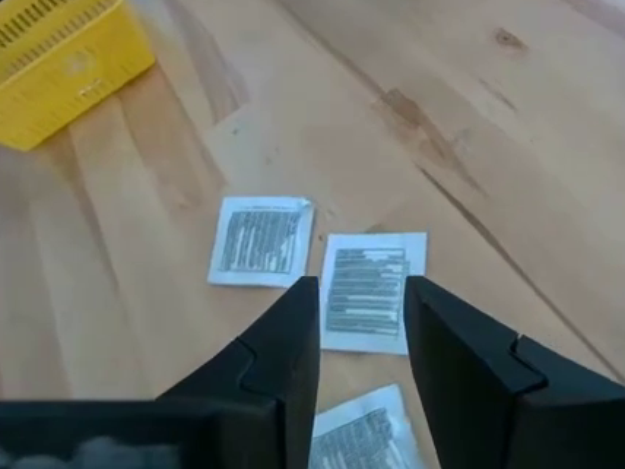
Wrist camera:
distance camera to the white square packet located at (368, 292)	22 centimeters.
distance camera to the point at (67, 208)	33 centimeters.
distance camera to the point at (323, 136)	27 centimeters.
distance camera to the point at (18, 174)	37 centimeters.
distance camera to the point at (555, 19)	24 centimeters.
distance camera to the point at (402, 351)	20 centimeters.
